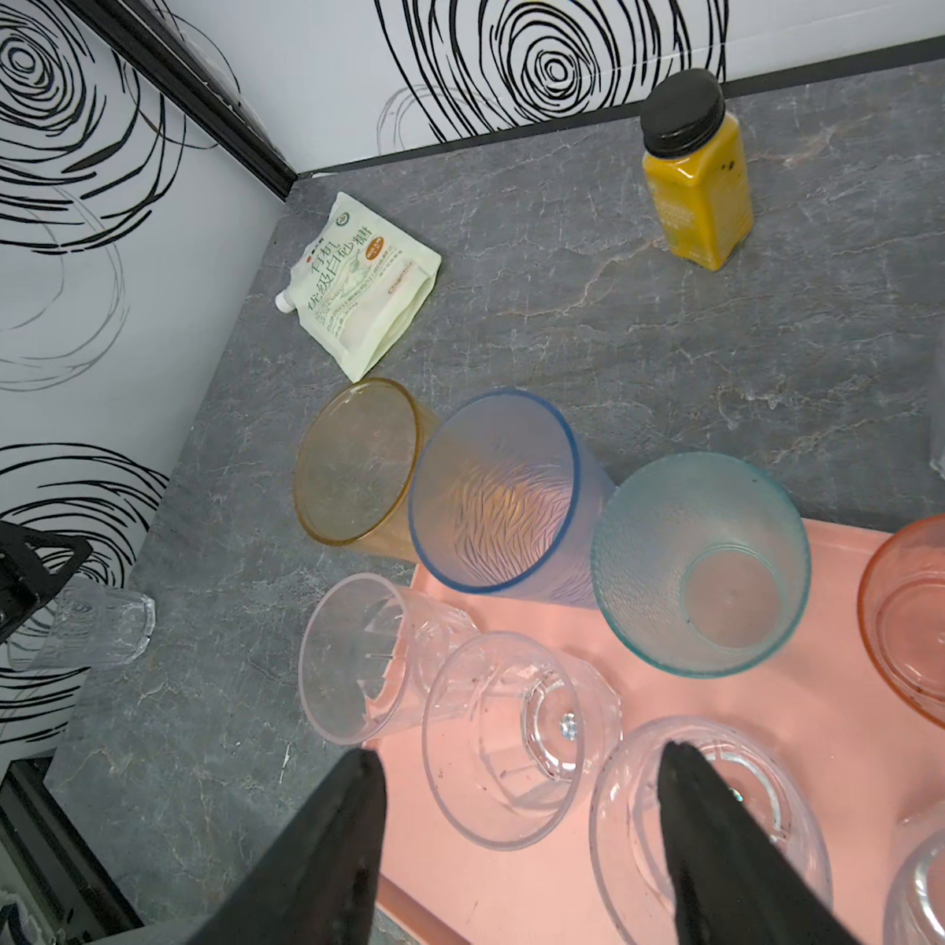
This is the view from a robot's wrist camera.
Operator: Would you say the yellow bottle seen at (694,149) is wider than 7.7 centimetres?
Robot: no
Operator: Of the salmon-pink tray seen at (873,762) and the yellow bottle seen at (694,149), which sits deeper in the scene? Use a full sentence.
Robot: Of the salmon-pink tray seen at (873,762) and the yellow bottle seen at (694,149), the more remote from the camera is the yellow bottle.
